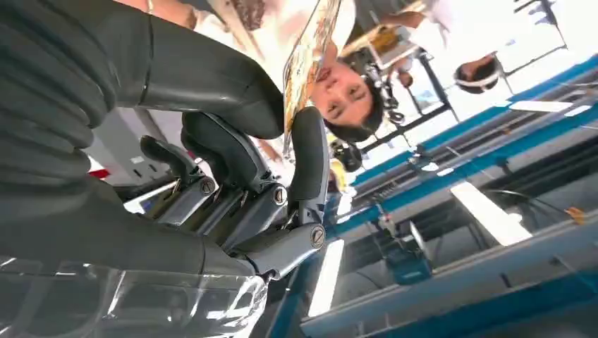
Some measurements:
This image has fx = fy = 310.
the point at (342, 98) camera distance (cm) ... 79
